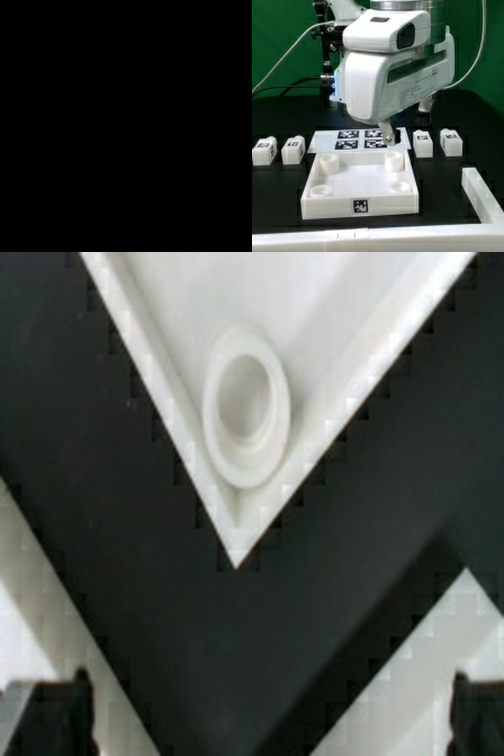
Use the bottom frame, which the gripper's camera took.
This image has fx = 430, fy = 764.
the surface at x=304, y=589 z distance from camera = 20.4 cm
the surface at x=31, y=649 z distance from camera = 17.3 cm
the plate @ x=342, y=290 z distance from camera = 17.7 cm
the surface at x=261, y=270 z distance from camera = 17.4 cm
